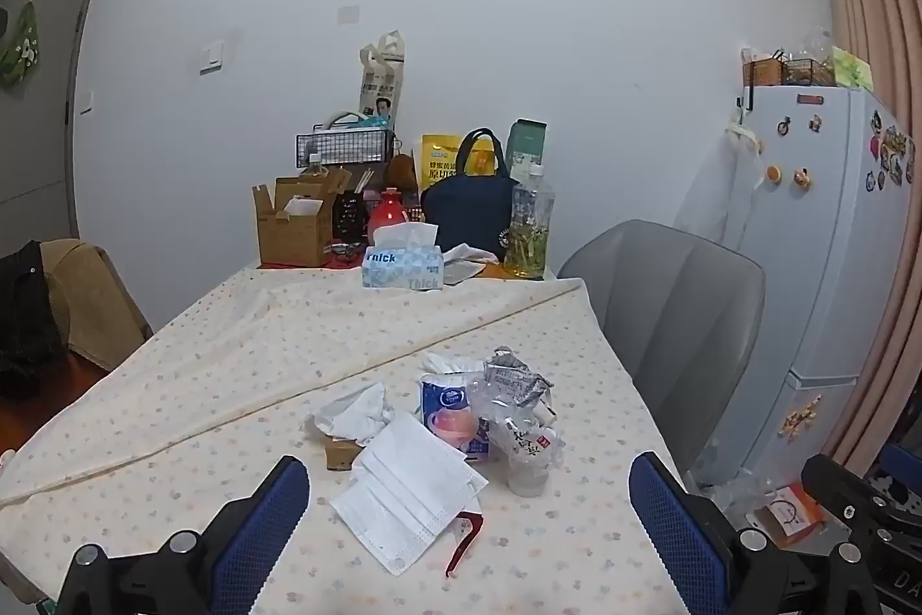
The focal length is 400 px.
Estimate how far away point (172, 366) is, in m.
0.379
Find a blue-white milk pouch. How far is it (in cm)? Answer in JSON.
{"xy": [451, 419], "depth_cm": 32.4}
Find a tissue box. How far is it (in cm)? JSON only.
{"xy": [403, 264], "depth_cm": 64.3}
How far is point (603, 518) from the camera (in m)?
0.284
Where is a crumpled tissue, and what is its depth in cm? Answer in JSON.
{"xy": [356, 412], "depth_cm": 32.3}
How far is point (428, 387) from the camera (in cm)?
33.2
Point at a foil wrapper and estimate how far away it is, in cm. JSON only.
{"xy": [510, 377], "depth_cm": 33.9}
